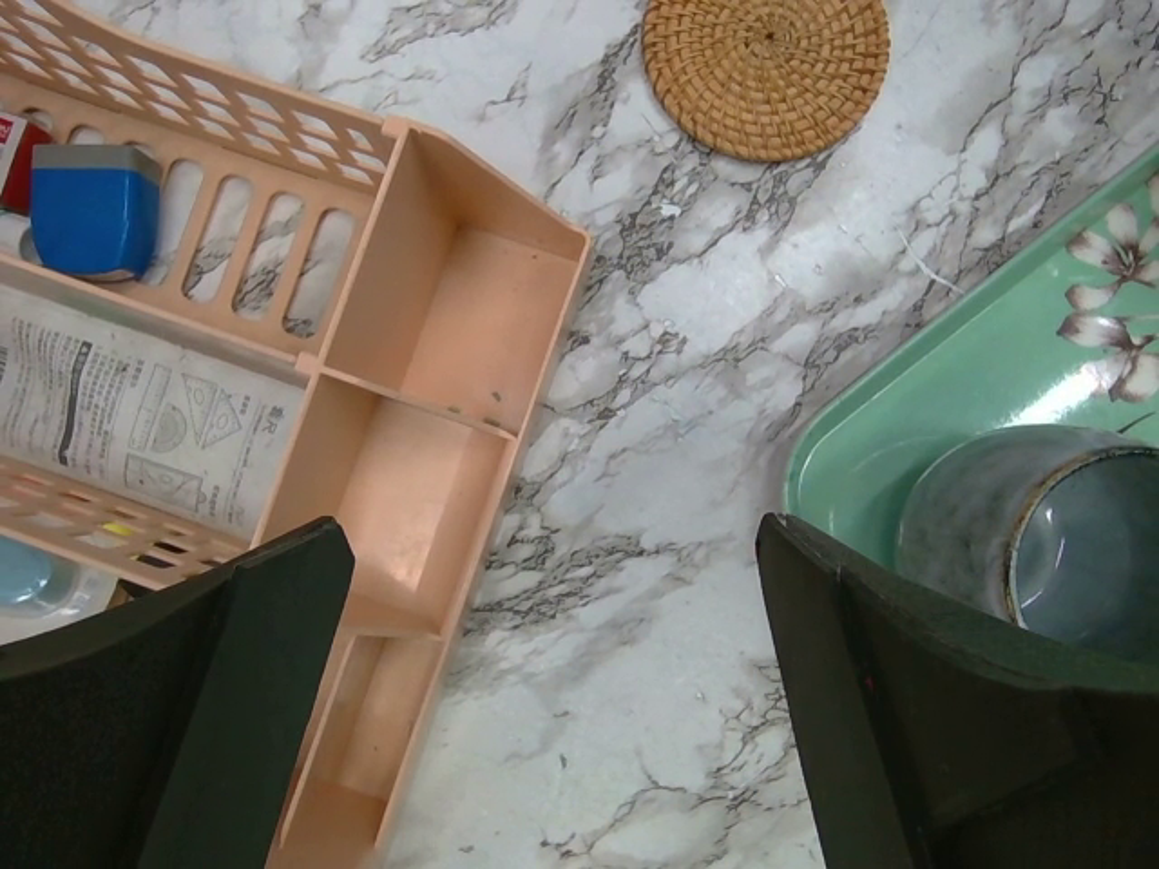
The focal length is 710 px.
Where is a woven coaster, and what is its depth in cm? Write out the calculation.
Pixel: (766, 80)
Edge pixels: (652, 80), (882, 80)
Size in the image = 882 - 652 = 230 px
Real size ~ 10.0 cm
Depth = focal length * real size / size in the image = 710 * 10.0 / 230 = 30.9 cm
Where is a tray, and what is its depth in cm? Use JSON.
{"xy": [1027, 352], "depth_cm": 30.1}
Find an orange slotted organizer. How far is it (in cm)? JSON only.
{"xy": [421, 357], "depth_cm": 30.7}
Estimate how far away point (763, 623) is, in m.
0.302
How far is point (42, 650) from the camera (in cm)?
7.9
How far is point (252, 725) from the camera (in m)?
0.105
